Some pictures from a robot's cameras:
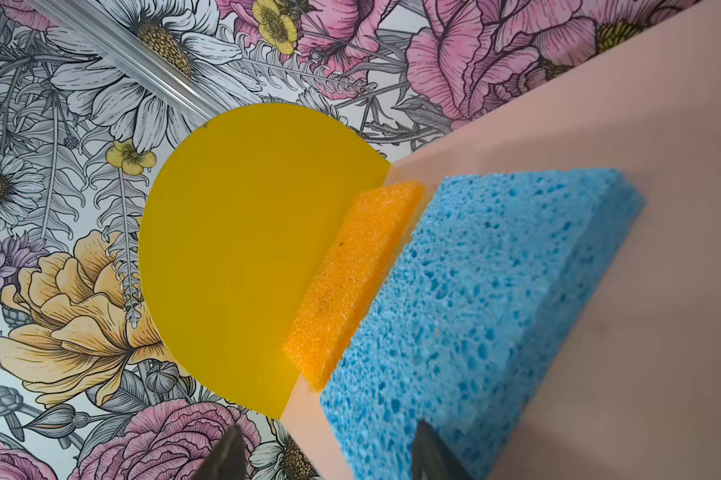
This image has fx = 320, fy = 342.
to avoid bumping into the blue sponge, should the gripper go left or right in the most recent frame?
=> left
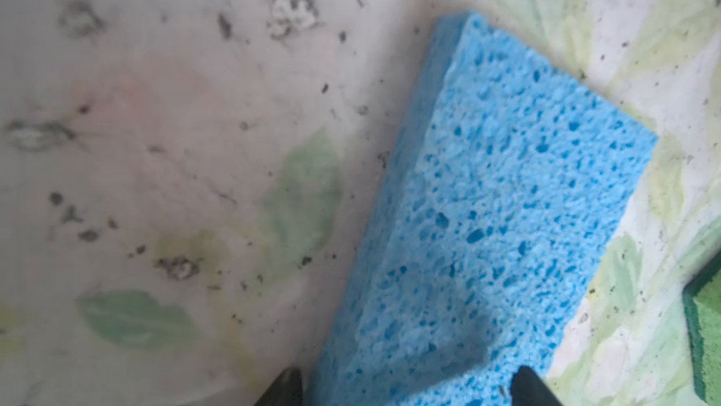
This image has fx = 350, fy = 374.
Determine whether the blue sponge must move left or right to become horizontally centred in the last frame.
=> left
